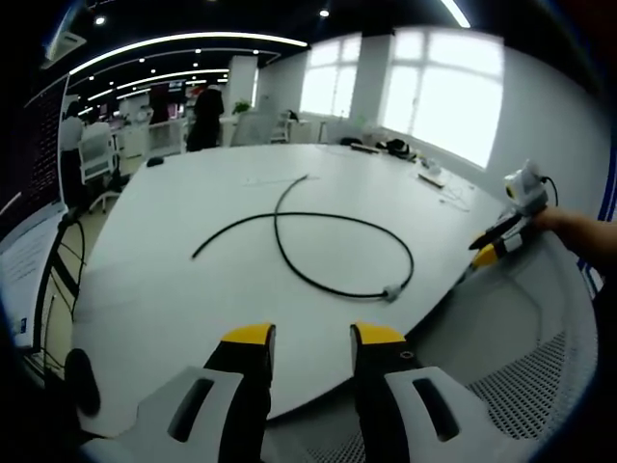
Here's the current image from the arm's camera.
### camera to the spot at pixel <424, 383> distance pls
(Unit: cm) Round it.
It's about 5 centimetres away.

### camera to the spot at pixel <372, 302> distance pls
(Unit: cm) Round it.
It's about 30 centimetres away.

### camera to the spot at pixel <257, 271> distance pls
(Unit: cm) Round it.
It's about 32 centimetres away.

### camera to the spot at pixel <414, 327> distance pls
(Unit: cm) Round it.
It's about 26 centimetres away.

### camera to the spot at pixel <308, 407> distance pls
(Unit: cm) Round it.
It's about 17 centimetres away.

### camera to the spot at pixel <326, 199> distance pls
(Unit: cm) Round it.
It's about 58 centimetres away.

